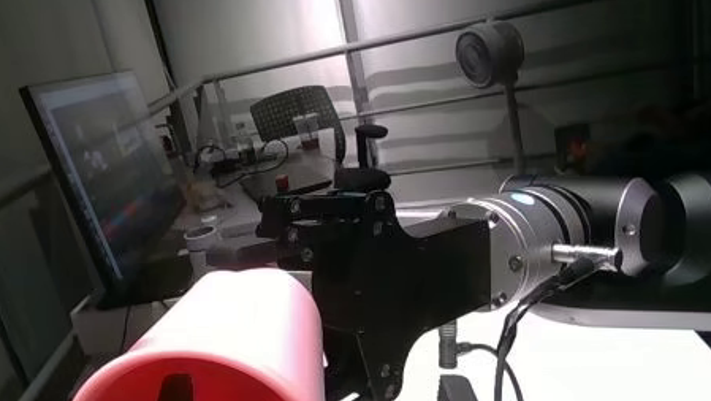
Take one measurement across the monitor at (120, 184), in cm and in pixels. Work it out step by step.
Actual size ≈ 34.6 cm
Endpoints: (75, 80), (150, 252)
Apparent size = √((150 − 75)² + (252 − 80)²) = 188 px
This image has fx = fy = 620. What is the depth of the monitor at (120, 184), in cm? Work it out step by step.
Distance = focal length × actual size ÷ apparent size = 620 × 34.6 ÷ 188 = 114.1 cm
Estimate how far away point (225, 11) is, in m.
3.21
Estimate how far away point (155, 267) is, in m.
1.39
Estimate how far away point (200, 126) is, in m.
3.48
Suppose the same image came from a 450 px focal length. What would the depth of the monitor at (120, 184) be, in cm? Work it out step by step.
Distance = focal length × actual size ÷ apparent size = 450 × 34.6 ÷ 188 = 82.8 cm
